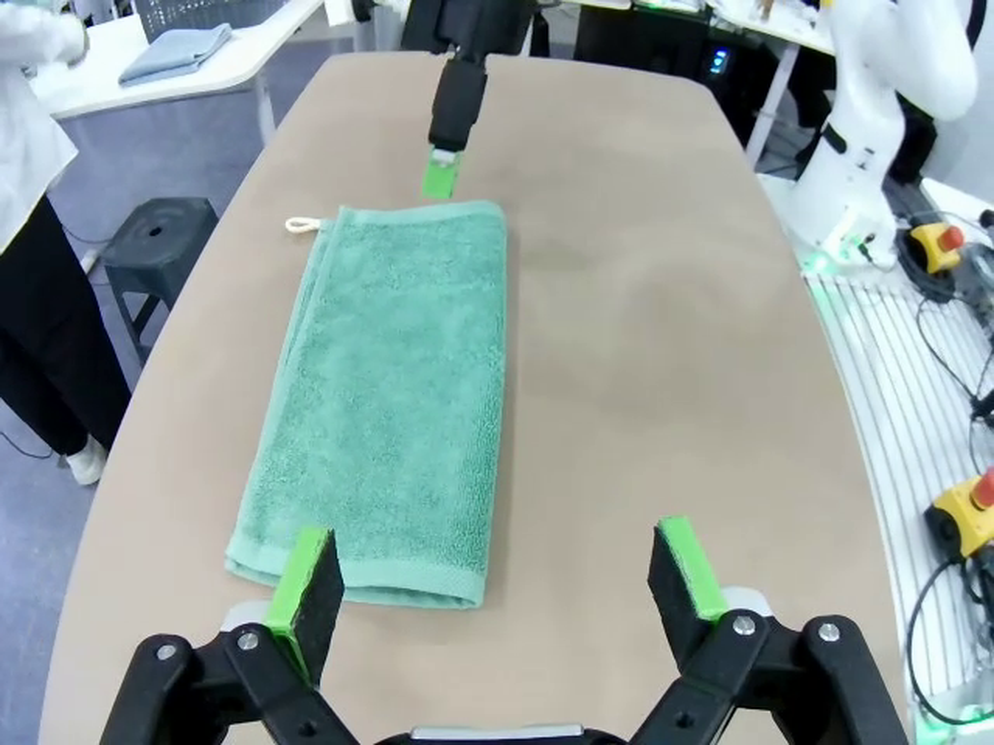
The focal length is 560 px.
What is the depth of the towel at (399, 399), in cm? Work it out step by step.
Real span ≈ 17.2 cm
Edge pixels: (273, 387), (502, 410)
Apparent span = √((502 - 273)² + (410 - 387)²) = 230 px
Depth = focal length × real span / apparent span = 560 × 17.2 / 230 = 41.9 cm
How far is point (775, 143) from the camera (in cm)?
233.0
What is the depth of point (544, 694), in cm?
29.2
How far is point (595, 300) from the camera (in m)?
0.47
